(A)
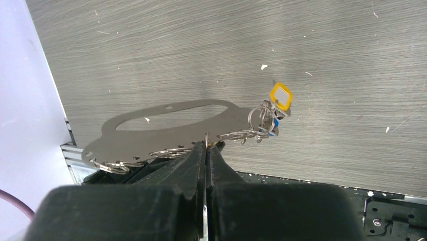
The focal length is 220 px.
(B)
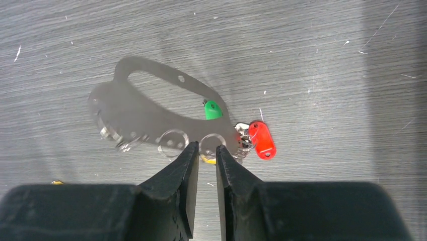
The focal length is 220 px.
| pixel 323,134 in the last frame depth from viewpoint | 0.235 meters |
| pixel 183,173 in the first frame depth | 0.093 meters |
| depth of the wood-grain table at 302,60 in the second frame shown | 0.214 meters |
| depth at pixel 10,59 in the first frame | 0.583 meters |
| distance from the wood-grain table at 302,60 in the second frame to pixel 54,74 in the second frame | 0.294 meters |
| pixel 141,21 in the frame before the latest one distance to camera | 0.405 meters |
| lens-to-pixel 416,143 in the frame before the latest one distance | 0.275 meters |
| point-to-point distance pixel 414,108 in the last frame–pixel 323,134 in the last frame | 0.085 meters |
